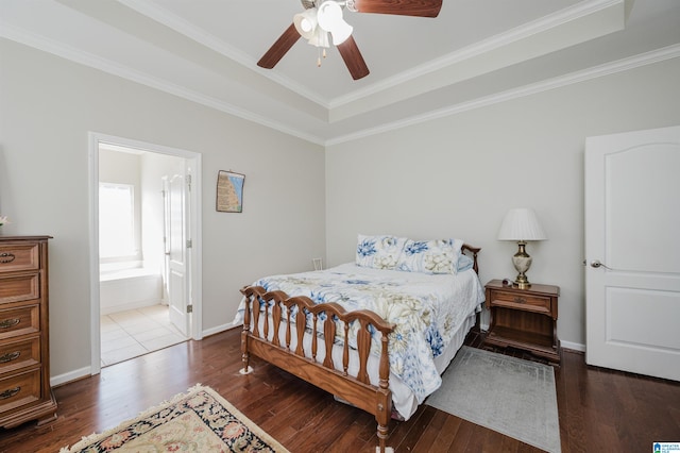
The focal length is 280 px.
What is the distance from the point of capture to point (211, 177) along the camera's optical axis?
10.8 feet

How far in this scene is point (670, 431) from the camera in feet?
5.54

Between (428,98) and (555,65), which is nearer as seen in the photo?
(555,65)

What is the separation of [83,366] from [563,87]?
5272 millimetres

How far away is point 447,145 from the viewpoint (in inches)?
141

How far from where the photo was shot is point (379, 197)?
13.9ft

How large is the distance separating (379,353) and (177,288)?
9.47 feet

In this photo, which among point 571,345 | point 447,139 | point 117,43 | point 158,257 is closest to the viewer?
point 117,43

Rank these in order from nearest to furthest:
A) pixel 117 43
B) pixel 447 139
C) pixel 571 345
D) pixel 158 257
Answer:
pixel 117 43
pixel 571 345
pixel 447 139
pixel 158 257

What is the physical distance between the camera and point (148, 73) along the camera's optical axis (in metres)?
2.71

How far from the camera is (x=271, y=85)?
323 centimetres

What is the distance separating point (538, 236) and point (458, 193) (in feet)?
3.47

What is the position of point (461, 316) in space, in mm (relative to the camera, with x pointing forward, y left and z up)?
(2574, -1135, -837)

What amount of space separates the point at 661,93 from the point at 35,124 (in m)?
5.30

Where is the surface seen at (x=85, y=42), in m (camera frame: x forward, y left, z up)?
(2.23, 2.05, 1.49)

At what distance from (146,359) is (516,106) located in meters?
4.73

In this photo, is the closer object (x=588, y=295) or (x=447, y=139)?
(x=588, y=295)

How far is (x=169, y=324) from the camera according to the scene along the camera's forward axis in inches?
144

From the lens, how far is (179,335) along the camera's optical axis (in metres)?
3.31

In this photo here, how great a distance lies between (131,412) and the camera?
193 centimetres

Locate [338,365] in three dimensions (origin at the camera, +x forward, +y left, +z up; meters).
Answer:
(1.89, 0.01, -0.95)

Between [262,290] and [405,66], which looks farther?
[405,66]

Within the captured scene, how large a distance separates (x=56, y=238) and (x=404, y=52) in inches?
142
